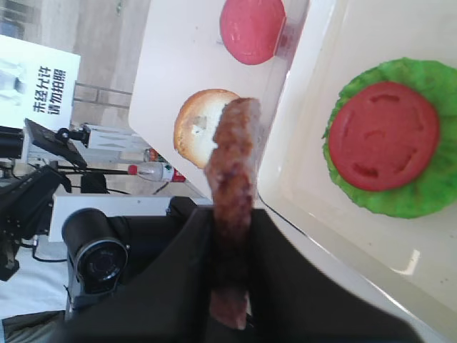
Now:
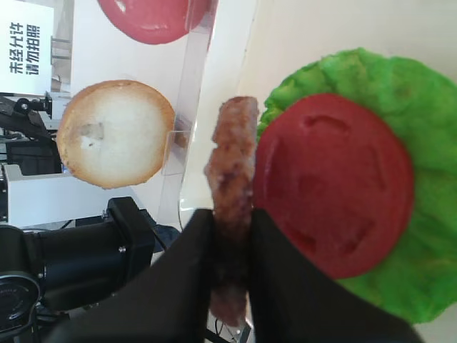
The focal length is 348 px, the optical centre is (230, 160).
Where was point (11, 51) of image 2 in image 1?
[36, 91]
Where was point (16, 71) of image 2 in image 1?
[39, 110]
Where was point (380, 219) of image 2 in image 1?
[420, 147]
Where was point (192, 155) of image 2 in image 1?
[270, 141]
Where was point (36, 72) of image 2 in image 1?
[57, 112]
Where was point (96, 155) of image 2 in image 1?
[199, 140]
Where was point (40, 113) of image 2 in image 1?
[76, 142]
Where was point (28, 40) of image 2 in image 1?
[54, 83]
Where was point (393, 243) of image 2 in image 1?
[428, 160]
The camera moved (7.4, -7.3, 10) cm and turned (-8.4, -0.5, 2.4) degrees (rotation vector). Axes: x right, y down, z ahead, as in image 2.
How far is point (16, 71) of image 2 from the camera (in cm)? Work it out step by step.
In image 1: (39, 110)
Lens distortion: small
With the camera's turn undone = (39, 110) rotated by (8.4, 0.5, -2.4) degrees = (34, 65)
Parallax in x = 34 − 16 = 18 px
Pixels from centre = 34 − 230 = -196 px
Depth = (focal length × move right − pixels from centre × move ahead) ÷ parallax = (348 × 7.4 − (-196) × 10) ÷ 18 = (2575.2 − (-1960)) ÷ 18 = 4535.2 ÷ 18 = 252.0 cm
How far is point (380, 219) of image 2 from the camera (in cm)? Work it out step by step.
In image 1: (420, 147)
Lens distortion: small
With the camera's turn undone = (420, 147) rotated by (8.4, 0.5, -2.4) degrees = (426, 87)
Parallax in y = 87 − 219 = -132 px
Pixels from centre = 87 − 160 = -73 px
Depth = (focal length × move down − pixels from centre × move ahead) ÷ parallax = (348 × (-7.3) − (-73) × 10) ÷ (-132) = (-2540.4 − (-730)) ÷ (-132) = -1810.4 ÷ (-132) = 13.7 cm
